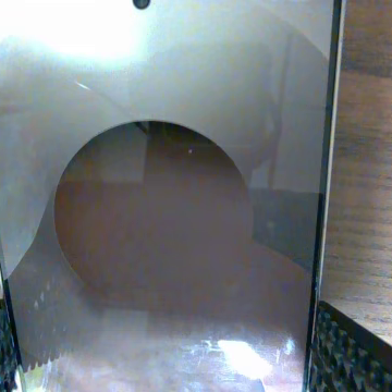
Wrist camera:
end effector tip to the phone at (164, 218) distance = 3.0 centimetres
